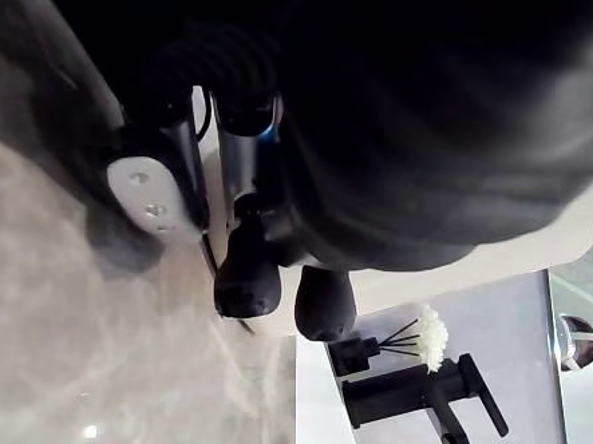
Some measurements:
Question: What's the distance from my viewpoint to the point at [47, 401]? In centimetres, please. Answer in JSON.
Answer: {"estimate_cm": 8.4}

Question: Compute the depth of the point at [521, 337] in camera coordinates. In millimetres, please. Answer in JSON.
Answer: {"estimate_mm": 525}

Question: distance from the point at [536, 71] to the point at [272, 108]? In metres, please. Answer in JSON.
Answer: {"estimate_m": 0.063}

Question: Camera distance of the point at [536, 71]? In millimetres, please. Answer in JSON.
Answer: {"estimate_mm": 48}

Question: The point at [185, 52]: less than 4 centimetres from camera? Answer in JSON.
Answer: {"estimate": false}

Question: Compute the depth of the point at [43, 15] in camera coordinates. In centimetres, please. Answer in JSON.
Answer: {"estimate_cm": 9.7}

